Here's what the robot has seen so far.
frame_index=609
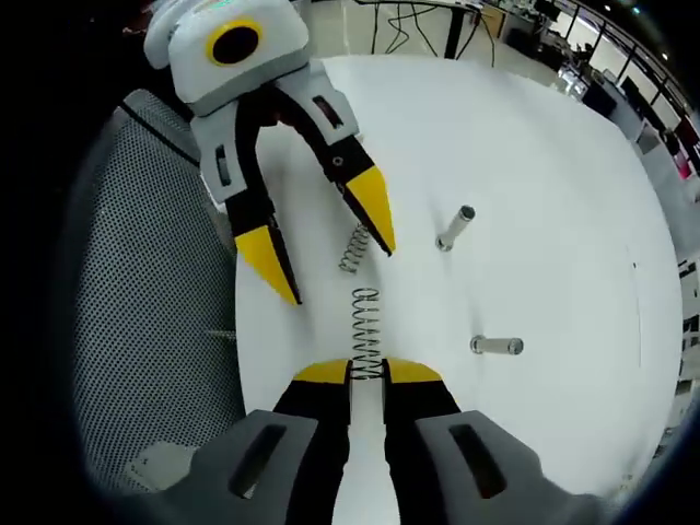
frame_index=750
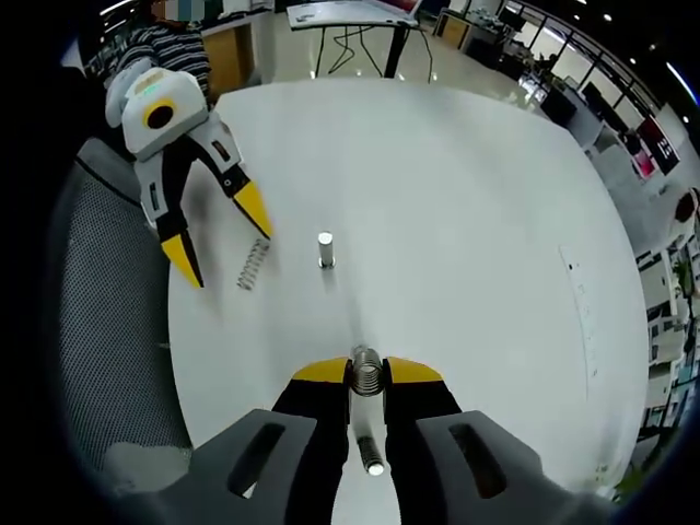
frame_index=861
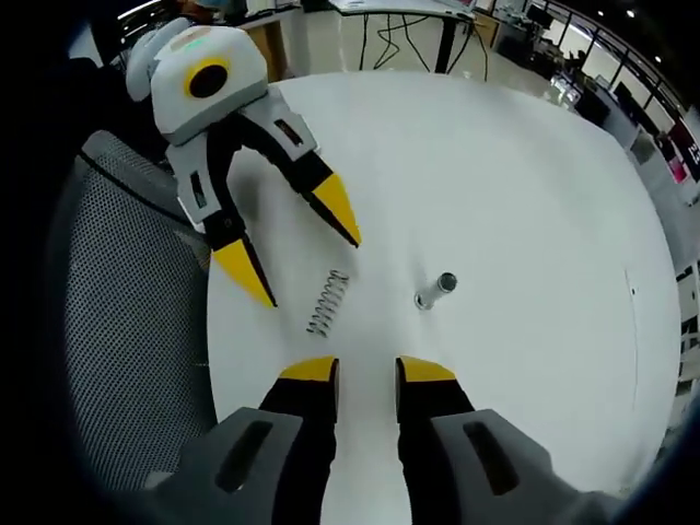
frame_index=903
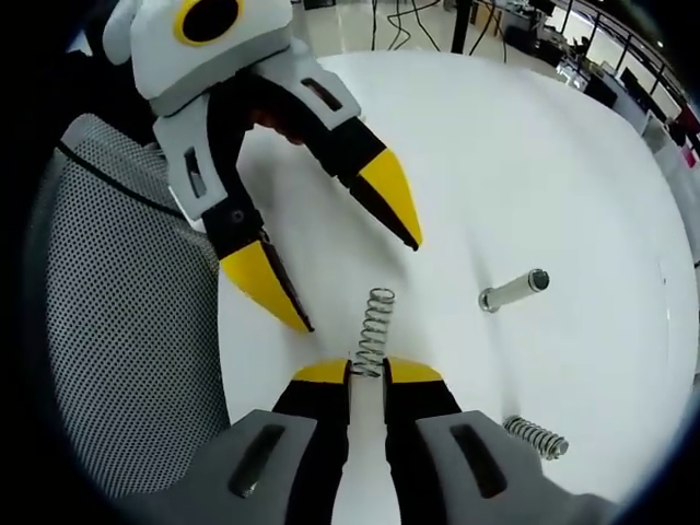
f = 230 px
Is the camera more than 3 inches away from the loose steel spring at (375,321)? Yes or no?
Yes.
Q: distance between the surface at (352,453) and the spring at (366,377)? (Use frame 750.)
~5.3 inches.
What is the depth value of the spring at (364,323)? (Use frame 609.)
~7.1 inches.
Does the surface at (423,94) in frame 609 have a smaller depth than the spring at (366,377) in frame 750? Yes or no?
No.
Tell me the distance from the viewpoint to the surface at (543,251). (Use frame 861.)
~7.6 inches.
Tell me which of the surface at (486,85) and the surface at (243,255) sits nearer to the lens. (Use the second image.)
The surface at (243,255).
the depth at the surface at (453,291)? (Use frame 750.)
~9.3 inches.
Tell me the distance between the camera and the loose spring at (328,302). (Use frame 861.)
~7.1 inches.
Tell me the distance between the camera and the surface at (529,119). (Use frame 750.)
~17.9 inches.
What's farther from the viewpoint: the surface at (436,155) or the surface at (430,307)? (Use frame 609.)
The surface at (436,155).
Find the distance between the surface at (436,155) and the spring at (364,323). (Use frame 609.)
~7.7 inches.
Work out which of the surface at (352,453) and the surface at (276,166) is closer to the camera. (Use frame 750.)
The surface at (352,453).
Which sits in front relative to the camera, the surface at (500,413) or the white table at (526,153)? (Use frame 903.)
The surface at (500,413).
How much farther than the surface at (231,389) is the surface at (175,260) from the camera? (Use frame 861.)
~0.9 inches.
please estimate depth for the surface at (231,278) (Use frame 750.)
~8.5 inches.
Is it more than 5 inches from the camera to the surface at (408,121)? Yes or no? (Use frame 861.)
Yes.
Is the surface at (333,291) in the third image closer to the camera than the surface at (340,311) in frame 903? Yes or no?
No.
